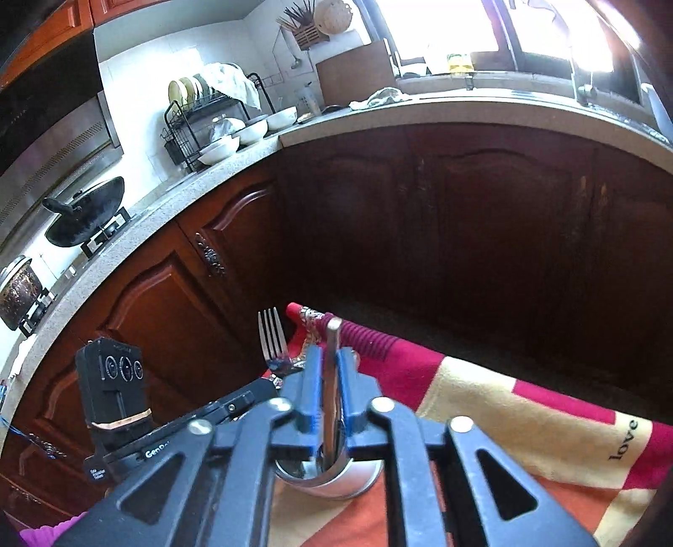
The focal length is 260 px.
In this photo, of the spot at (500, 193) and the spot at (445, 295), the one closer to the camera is the spot at (500, 193).
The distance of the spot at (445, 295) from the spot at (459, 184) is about 34.5cm.
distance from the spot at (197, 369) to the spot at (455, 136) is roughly 90.0cm
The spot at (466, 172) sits 43.6cm from the camera.
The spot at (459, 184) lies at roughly 46.4cm from the camera.
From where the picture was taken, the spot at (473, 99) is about 30.8cm away.
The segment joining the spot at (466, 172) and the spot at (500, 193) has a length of 8.4cm.
